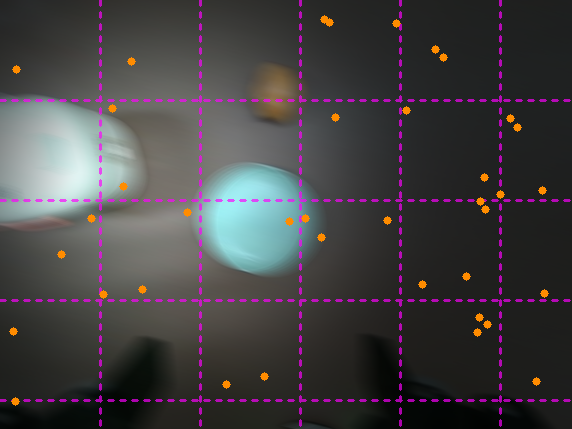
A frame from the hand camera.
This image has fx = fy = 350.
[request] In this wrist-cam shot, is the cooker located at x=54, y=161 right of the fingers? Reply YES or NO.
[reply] NO.
